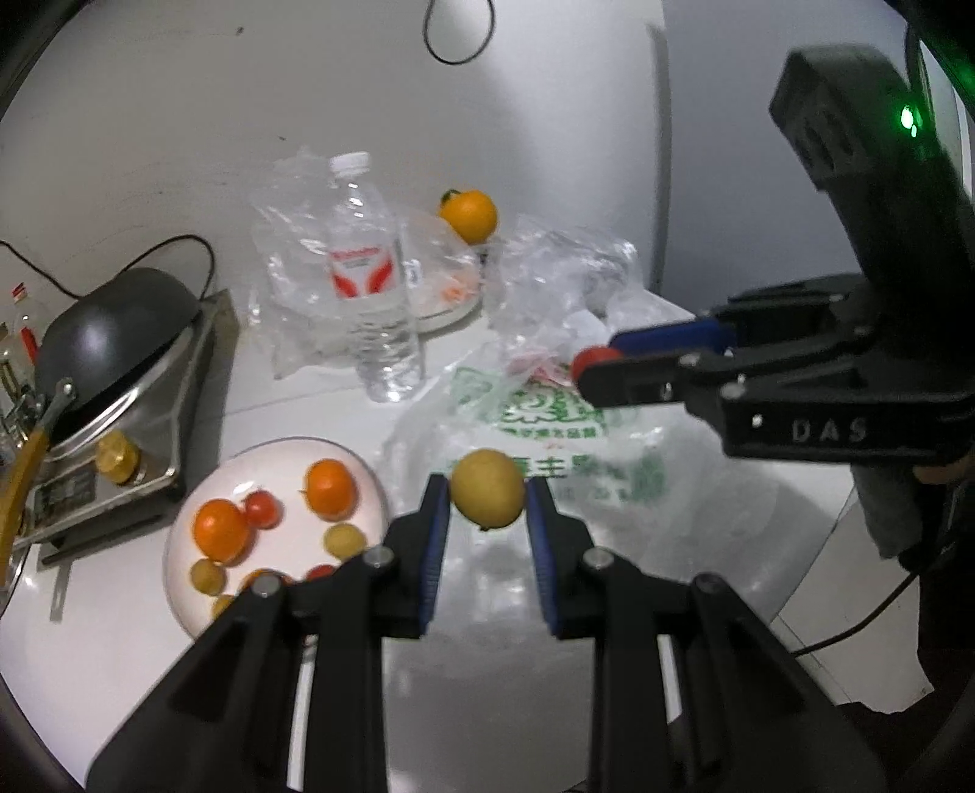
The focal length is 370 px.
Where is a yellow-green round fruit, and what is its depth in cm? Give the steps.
Pixel: (487, 496)
Edges: (480, 449), (494, 530)
Apparent size = √((494 − 480)² + (530 − 449)²) = 82 px
Physical size ≈ 2.6 cm
Distance from the camera = focal length × physical size ÷ apparent size = 370 × 2.6 ÷ 82 = 11.7 cm
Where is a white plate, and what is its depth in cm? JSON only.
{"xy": [278, 455], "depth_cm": 26.0}
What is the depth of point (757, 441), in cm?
6.9
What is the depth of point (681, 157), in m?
0.495
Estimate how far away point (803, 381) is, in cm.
6.4
